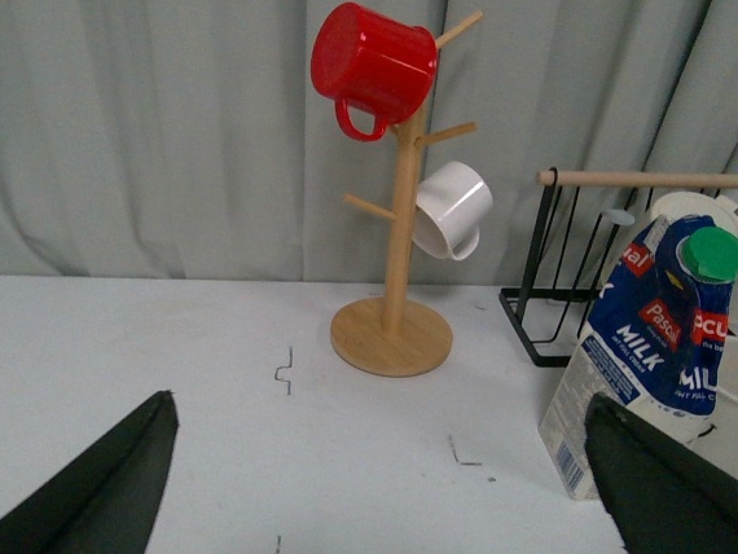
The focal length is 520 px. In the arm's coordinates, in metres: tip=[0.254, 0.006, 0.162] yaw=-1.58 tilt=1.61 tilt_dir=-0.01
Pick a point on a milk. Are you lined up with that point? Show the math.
Milk: pixel (649, 357)
Going straight down, the gripper lands: below the picture
Gap right in the picture ≈ 0.208 m
Gap up in the picture ≈ 0.194 m
Picture right, in the arm's axes = (cos(yaw), sin(yaw)) = (cos(-1.58), sin(-1.58)) = (-0.009, -1.000)
Picture up, in the arm's axes = (-sin(yaw), cos(yaw)) = (1.000, -0.009)
Move = gap right × picture right + gap up × picture up = 0.208 × (-0.009, -1.000) + 0.194 × (1.000, -0.009) = (0.192, -0.210) m
Target = tip + move = (0.254, 0.006) + (0.192, -0.210) = (0.446, -0.204) m
Length of the move = √(0.192² + (-0.210)²) = 0.285 m
Lined up (within 0.02 m)? 0.285 ≥ 0.02, so no
